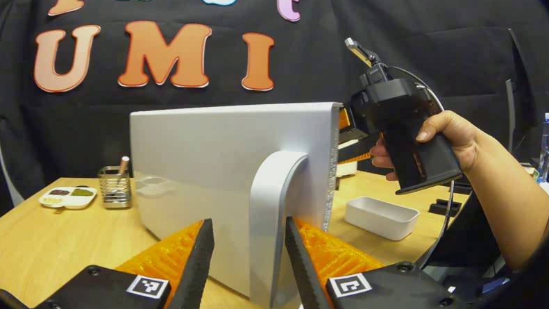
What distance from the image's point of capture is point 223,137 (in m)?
0.179

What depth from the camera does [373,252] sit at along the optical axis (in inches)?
13.01

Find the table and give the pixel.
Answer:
(43, 249)

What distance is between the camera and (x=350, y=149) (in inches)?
12.02

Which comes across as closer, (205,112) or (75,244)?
(205,112)

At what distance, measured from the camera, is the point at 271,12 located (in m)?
0.919

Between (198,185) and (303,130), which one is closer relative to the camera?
(303,130)

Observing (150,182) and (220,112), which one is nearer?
(220,112)

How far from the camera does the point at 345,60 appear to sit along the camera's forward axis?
1.194 m

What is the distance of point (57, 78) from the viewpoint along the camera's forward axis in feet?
1.591

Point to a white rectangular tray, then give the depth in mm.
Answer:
[381,217], 378 mm

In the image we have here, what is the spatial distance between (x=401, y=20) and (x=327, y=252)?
1458 mm

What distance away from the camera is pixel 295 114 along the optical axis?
0.143 metres

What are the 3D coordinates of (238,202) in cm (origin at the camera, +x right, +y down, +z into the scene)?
(-2.9, 4.6, 17.9)

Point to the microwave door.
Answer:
(231, 180)

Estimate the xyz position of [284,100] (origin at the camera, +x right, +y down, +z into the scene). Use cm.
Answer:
(4.9, -28.4, 100.7)

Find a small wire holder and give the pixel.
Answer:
(114,188)

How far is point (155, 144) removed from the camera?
25.1 centimetres

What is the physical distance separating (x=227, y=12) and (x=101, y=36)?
580 mm

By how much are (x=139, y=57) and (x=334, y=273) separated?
0.909 m

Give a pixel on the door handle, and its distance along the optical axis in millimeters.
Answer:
[277,228], 131 millimeters

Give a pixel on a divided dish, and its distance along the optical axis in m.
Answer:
[67, 196], 0.399 m

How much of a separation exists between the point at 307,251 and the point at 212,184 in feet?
0.383
